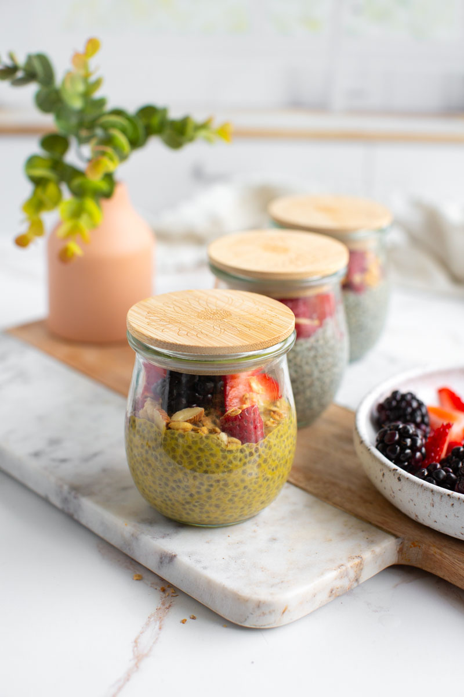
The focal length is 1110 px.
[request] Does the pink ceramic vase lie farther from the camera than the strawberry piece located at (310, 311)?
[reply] Yes.
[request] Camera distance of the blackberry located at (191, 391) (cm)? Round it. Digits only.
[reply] 44
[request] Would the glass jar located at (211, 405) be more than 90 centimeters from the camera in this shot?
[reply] No.
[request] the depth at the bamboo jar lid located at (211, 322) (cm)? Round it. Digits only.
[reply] 46
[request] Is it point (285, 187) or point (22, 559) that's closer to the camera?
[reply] point (22, 559)
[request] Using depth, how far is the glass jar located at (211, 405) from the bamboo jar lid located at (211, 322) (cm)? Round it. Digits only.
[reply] 4
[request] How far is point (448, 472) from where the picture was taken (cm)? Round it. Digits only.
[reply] 47
